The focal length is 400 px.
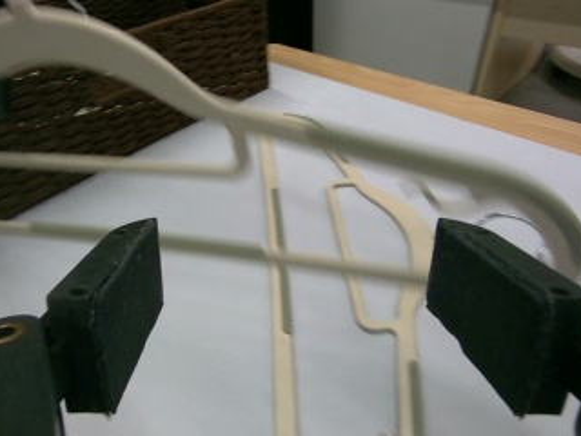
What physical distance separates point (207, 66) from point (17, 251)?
10.79 inches

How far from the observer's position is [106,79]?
0.365 m

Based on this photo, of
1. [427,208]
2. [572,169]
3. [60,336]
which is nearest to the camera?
[60,336]

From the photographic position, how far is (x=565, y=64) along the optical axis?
162.7 cm

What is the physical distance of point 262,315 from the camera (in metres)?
0.269

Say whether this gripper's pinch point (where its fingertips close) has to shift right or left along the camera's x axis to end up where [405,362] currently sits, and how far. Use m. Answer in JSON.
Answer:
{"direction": "right", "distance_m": 0.068}

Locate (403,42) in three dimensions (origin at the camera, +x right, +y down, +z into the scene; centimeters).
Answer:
(42.5, -66.3, 152.2)

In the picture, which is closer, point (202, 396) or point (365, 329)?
point (202, 396)

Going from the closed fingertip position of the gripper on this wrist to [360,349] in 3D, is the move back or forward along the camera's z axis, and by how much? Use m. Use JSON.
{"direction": "forward", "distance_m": 0.136}

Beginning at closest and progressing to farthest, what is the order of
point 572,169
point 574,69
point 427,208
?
point 427,208, point 572,169, point 574,69

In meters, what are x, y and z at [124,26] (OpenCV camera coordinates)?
(-0.259, -0.298, 0.592)

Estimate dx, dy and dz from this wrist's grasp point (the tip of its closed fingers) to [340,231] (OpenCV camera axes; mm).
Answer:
(39, 2, 207)

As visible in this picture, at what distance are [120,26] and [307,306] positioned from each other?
54.9cm

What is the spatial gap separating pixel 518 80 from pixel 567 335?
6.504 ft

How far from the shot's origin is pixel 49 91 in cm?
33.4

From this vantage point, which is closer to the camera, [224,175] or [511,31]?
[224,175]

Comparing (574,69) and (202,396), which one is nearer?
(202,396)

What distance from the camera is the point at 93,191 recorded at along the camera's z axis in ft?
1.251

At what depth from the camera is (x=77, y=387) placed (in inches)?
2.61

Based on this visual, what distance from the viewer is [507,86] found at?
1651mm

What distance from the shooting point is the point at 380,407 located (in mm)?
222

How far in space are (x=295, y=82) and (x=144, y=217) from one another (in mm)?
289

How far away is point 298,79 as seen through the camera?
537 mm

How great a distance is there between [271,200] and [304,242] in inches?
2.29

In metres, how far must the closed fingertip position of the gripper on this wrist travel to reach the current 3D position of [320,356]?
0.155

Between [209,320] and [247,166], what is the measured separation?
0.536 feet

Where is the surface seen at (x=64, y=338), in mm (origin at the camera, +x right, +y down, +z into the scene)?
(-38, 20, 63)
